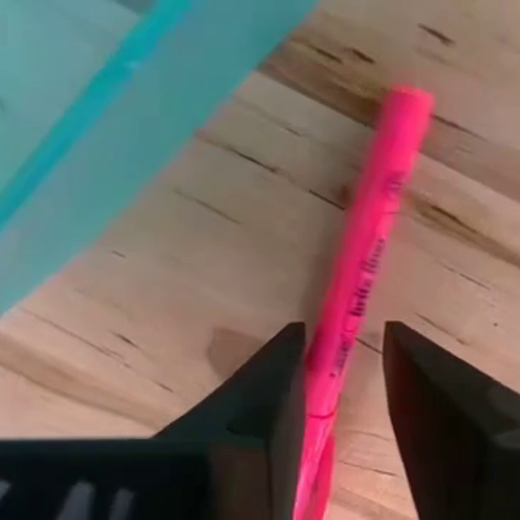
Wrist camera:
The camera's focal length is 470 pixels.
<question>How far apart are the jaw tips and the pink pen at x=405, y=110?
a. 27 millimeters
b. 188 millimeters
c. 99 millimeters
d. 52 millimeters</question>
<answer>d.</answer>
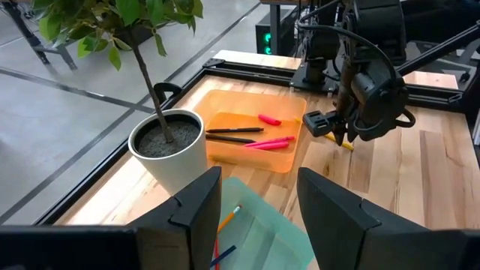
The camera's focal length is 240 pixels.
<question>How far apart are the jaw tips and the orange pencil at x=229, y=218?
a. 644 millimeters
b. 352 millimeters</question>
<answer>b.</answer>
